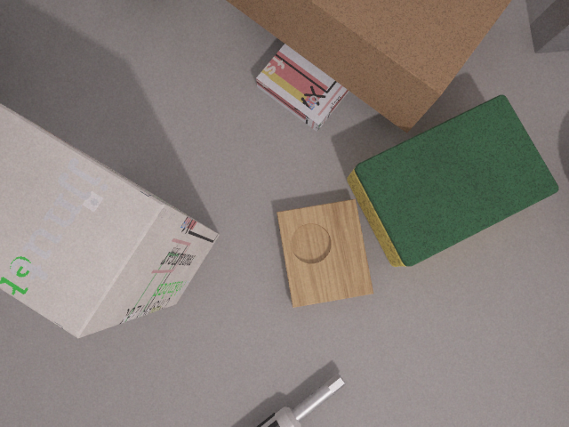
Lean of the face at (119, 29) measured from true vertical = 90 degrees
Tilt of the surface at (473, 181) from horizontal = 0 degrees
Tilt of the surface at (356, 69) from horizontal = 81 degrees
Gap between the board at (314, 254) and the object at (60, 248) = 41 millimetres
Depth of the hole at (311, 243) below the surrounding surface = 4 millimetres
